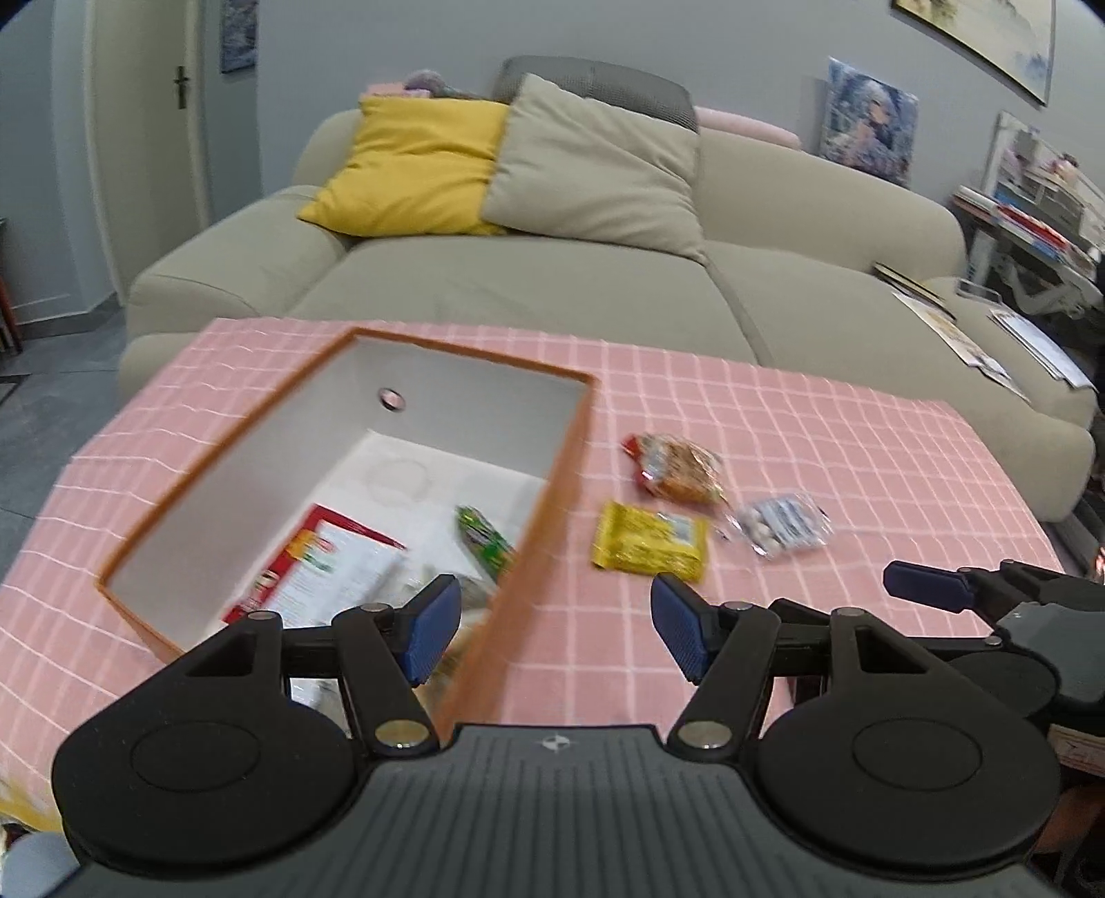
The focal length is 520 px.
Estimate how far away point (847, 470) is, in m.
0.488
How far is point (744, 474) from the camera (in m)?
0.469
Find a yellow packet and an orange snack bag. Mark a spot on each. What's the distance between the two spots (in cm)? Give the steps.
Yellow packet: at (650, 539), depth ≈ 38.6 cm
Orange snack bag: at (674, 467), depth ≈ 42.5 cm
Difference in the image plane ≈ 6.1 cm
Depth difference = 42.5 - 38.6 = 3.9 cm
Distance = √(difference in the image plane² + depth difference²) = √(6.1² + 3.9²) = 7.2 cm
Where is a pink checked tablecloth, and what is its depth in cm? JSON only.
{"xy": [829, 443], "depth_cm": 52.2}
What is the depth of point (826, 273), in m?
0.997
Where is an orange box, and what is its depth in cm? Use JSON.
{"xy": [484, 408], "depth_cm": 41.2}
